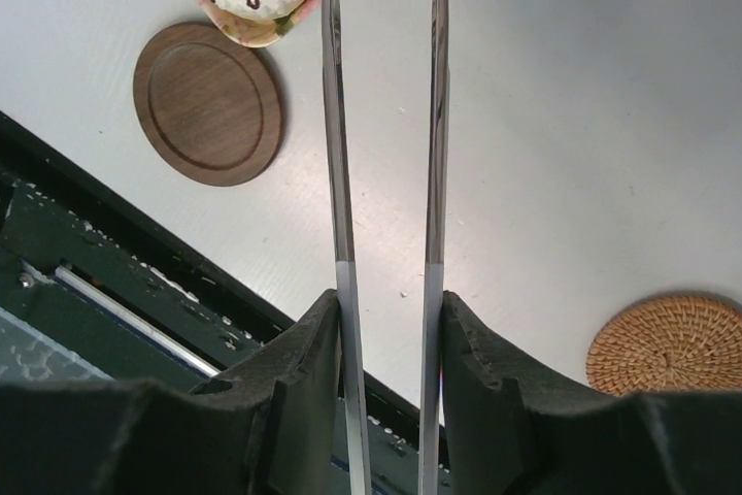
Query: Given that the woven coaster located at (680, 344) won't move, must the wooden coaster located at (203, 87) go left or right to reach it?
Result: Right.
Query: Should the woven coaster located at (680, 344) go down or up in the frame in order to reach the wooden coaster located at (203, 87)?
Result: Up.
